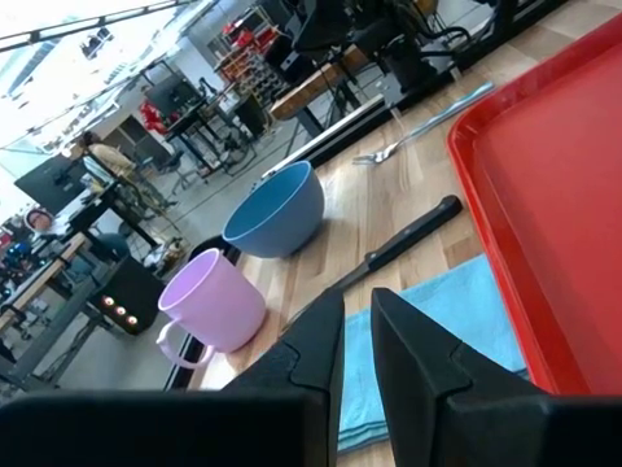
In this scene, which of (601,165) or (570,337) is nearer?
(570,337)

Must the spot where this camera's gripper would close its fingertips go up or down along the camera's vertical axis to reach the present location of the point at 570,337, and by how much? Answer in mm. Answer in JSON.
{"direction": "down", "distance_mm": 37}

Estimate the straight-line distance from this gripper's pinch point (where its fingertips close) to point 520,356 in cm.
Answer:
16.9

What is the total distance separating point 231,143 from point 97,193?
1.87 meters

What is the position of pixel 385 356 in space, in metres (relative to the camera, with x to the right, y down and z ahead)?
(0.016, 0.026, 0.090)

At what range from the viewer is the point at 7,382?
2.96 metres

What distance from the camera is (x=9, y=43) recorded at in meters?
3.96

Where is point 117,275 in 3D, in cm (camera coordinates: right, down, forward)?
(-159.3, 34.7, 348.7)

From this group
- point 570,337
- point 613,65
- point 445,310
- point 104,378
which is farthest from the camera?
point 104,378

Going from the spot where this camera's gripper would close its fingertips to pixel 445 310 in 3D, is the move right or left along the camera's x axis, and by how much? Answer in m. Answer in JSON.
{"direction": "right", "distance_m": 0.083}

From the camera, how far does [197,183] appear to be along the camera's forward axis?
5575mm

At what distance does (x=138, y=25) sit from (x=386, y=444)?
585.2 centimetres

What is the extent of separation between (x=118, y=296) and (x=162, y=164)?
2365 millimetres

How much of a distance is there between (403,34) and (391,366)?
0.65 metres

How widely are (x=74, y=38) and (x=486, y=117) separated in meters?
5.65

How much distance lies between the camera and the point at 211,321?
428mm

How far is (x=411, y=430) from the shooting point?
0.243 ft

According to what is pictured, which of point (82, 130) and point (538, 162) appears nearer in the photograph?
point (538, 162)

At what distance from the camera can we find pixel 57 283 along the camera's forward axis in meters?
3.53

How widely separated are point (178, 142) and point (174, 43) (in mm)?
1188

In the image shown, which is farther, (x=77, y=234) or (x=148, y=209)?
(x=148, y=209)

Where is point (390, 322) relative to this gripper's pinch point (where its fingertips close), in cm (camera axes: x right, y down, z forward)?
(0.2, -0.2, -2.5)

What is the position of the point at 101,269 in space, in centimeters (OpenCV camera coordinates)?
(-180.9, 30.9, 366.9)

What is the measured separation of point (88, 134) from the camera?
475.6 centimetres

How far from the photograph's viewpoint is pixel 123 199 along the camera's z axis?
14.157 feet

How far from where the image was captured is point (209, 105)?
5439 mm

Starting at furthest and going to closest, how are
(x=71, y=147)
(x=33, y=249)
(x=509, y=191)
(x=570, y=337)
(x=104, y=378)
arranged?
(x=71, y=147) > (x=33, y=249) > (x=104, y=378) > (x=509, y=191) > (x=570, y=337)
